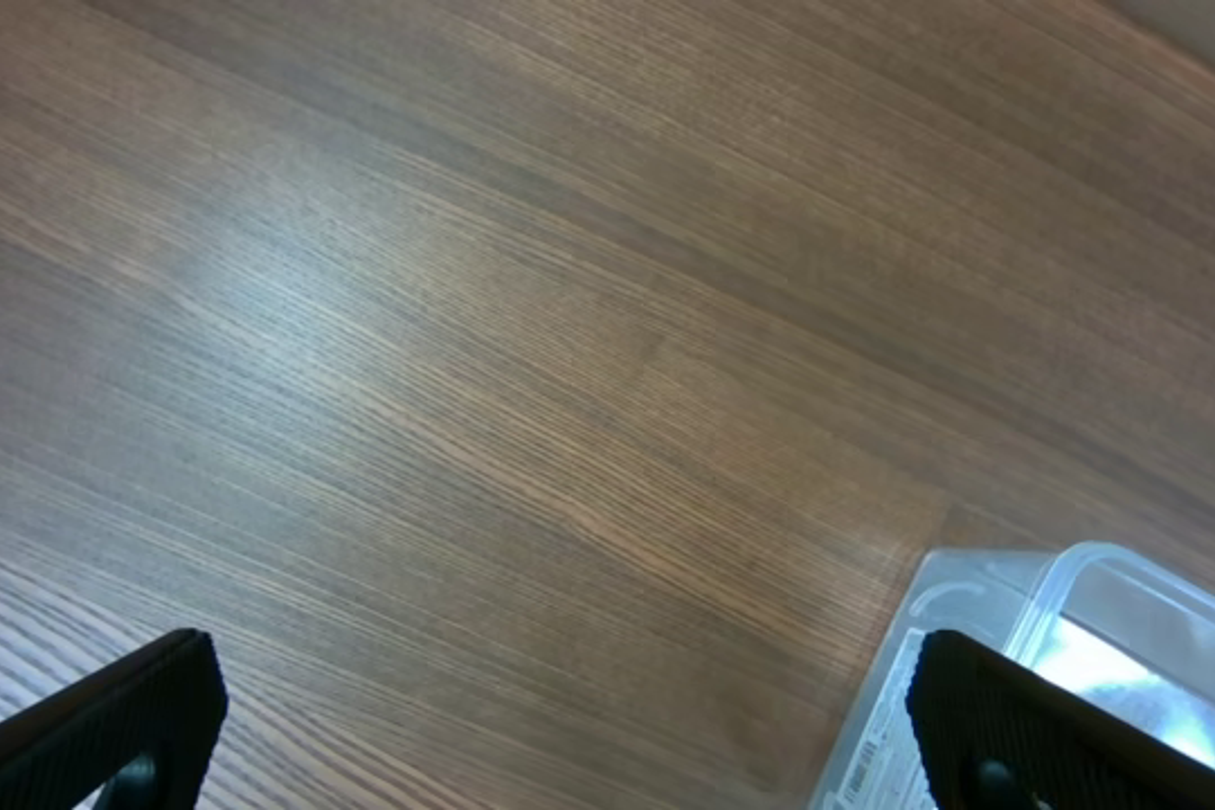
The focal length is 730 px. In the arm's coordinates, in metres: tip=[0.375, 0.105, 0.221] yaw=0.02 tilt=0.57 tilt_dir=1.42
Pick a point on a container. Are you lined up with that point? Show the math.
Container: at (1090, 615)
Spot straight below the gripper: (513, 539)
Offset right in the picture ≈ 0.283 m
Offset up in the picture ≈ -0.037 m
Picture right, in the arm's axes = (cos(yaw), sin(yaw)) = (cos(0.02), sin(0.02)) = (1.000, 0.020)
Picture up, in the arm's axes = (-sin(yaw), cos(yaw)) = (-0.020, 1.000)
Move = offset right × picture right + offset up × picture up = 0.283 × (1.000, 0.020) + (-0.037) × (-0.020, 1.000) = (0.284, -0.031) m
Target = tip + move = (0.375, 0.105) + (0.284, -0.031) = (0.659, 0.074) m
Length of the move = √(0.284² + (-0.031)²) = 0.286 m
Lined up (within 0.02 m)? 0.286 ≥ 0.02, so no
